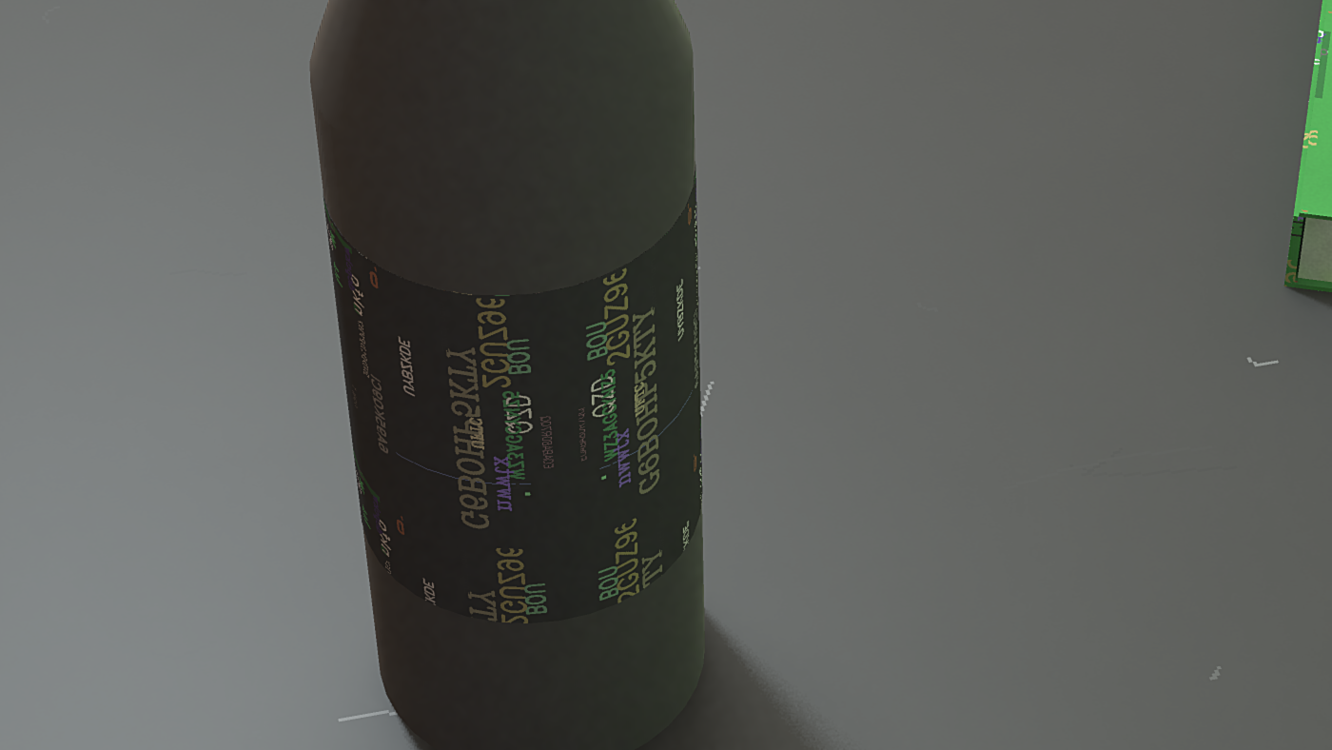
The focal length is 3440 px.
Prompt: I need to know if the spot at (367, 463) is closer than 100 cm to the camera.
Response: Yes

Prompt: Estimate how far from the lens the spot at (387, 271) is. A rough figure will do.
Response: 54 cm

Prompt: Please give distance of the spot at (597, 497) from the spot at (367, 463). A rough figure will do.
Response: 4 cm

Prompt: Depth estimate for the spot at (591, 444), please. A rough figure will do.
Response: 56 cm

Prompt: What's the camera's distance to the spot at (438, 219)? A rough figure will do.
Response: 52 cm

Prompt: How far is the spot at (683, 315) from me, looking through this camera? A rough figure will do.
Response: 56 cm

